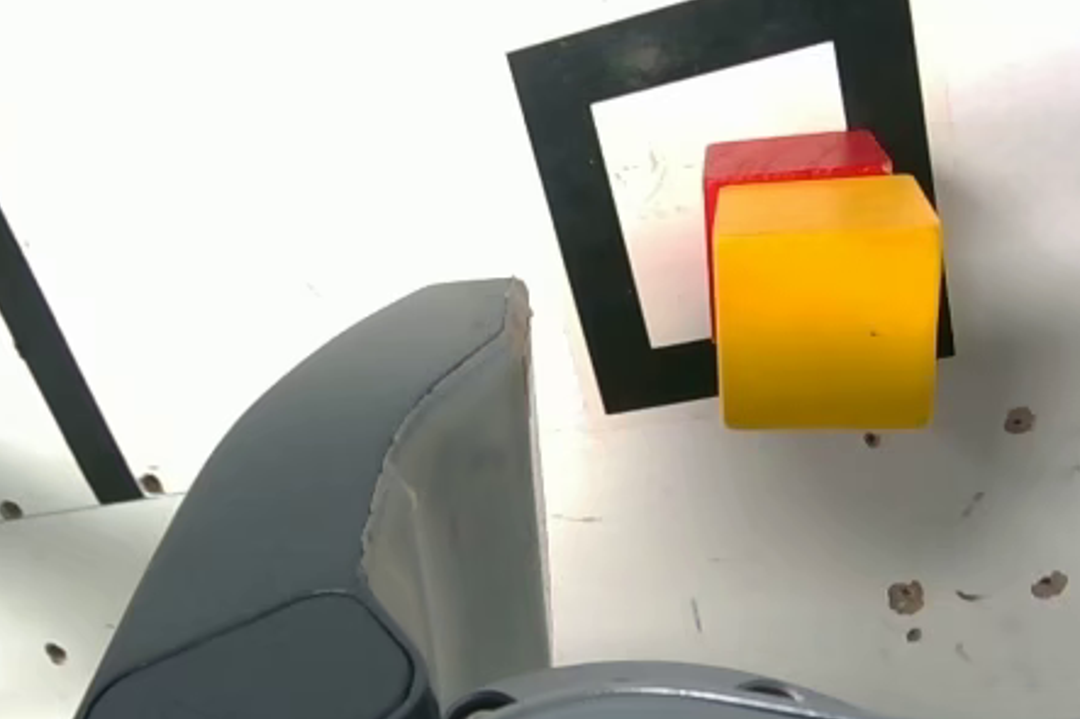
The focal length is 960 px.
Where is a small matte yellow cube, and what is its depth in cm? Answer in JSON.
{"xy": [825, 264], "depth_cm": 17.2}
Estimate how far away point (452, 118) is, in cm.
25.6
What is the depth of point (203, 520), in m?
0.086
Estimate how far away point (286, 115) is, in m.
0.266
